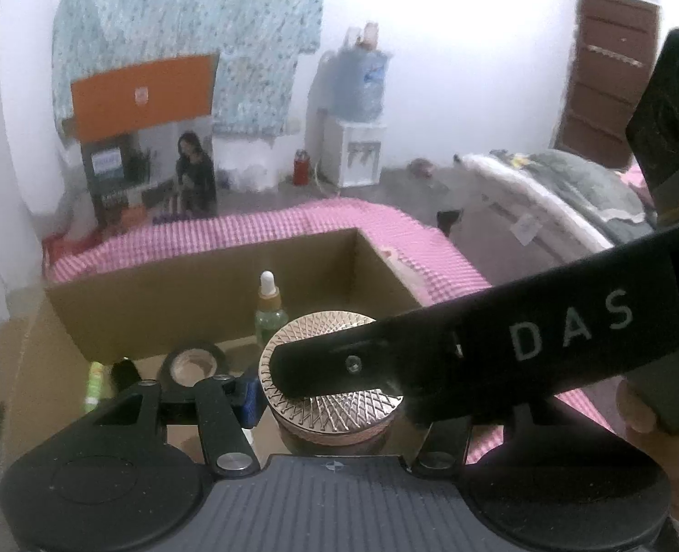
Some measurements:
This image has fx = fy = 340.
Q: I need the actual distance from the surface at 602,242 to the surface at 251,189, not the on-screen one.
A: 5.0 ft
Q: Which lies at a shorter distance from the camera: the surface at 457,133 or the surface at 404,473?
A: the surface at 404,473
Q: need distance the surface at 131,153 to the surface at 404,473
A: 3.6 ft
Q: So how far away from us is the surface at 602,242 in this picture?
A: 1.5 ft
